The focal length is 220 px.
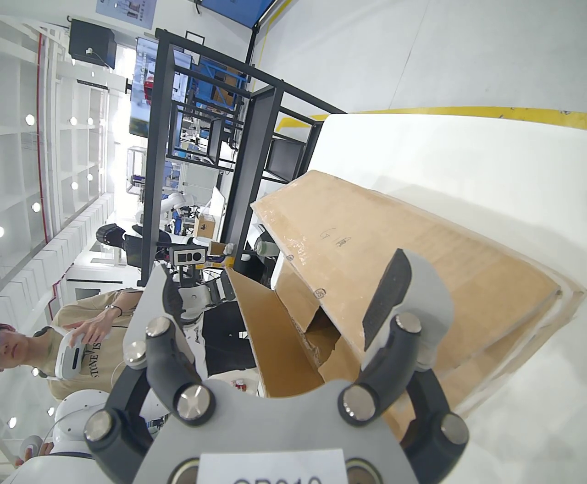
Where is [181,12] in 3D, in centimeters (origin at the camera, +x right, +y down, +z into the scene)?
(-157.2, -352.9, 305.2)

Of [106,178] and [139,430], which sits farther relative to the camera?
[106,178]

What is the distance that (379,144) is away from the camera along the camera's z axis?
1.417 ft

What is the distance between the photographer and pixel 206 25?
3283 mm

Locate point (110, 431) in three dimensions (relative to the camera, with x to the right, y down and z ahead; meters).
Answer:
(-0.047, 0.051, 0.057)

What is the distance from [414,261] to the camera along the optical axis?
82mm

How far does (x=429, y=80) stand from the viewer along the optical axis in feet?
3.270

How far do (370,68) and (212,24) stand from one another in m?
3.575

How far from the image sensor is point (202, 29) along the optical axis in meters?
3.276

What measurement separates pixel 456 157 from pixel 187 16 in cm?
473.3

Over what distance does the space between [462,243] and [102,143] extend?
20.899 feet

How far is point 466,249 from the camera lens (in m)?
0.145

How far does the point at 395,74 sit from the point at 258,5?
3375 mm

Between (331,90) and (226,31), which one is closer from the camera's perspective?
(331,90)

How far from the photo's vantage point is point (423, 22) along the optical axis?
1034mm

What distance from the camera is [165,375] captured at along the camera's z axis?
0.064m

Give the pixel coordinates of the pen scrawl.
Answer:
(335, 238)

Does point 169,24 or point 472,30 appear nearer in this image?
point 472,30
